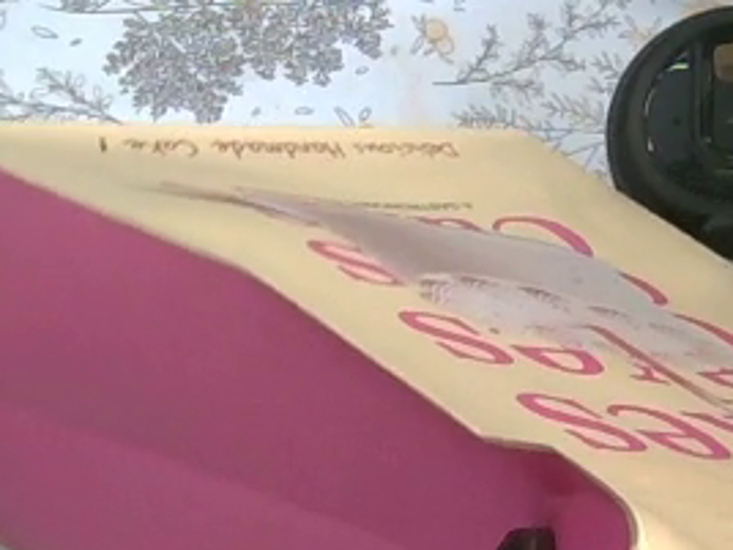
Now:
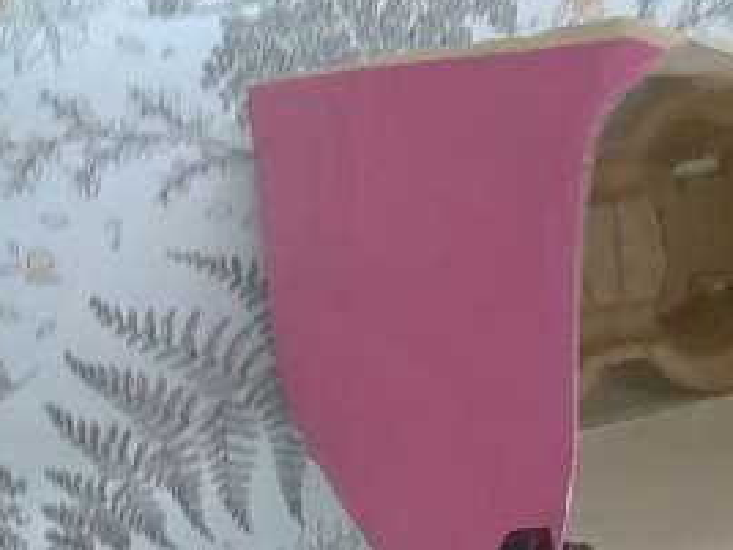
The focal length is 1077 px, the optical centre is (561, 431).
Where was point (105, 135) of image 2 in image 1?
[15, 103]
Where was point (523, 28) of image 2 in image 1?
[386, 54]
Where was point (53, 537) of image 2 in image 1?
out of view
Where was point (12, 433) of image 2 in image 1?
out of view
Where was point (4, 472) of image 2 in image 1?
out of view
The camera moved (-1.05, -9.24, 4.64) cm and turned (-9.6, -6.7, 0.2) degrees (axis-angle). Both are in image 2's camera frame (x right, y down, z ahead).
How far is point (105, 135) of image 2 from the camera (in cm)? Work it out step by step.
Same point in image 1: (15, 103)
Lens distortion: small
Corrected for the turn = (15, 103) rotated by (9.6, 6.7, -0.2) degrees = (134, -82)
Parallax in y = -82 − 135 = -217 px
Pixels from centre = -82 − 431 = -513 px
Depth = (focal length × move down − pixels from centre × move ahead) / parallax = (1077 × (-9.24) − (-513) × 4.64) / (-217) = (-9951.48 − (-2380.32)) / (-217) = -7571.16 / (-217) = 34.9 cm
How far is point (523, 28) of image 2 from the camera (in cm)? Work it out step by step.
Same point in image 1: (386, 54)
Lens distortion: small
Corrected for the turn = (386, 54) rotated by (9.6, 6.7, -0.2) degrees = (504, -157)
Parallax in y = -157 − 28 = -185 px
Pixels from centre = -157 − 431 = -588 px
Depth = (focal length × move down − pixels from centre × move ahead) / parallax = (1077 × (-9.24) − (-588) × 4.64) / (-185) = (-9951.48 − (-2728.32)) / (-185) = -7223.16 / (-185) = 39.0 cm
